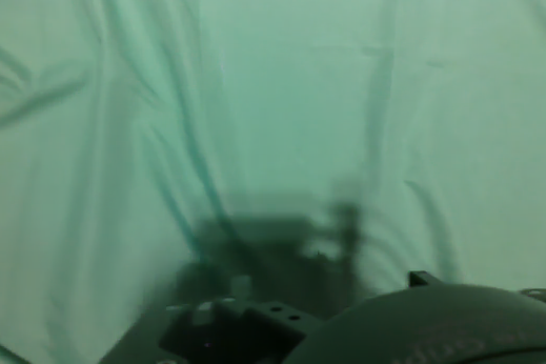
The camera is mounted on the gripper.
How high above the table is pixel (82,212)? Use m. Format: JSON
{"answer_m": 0.000}
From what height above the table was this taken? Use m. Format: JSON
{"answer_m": 0.414}
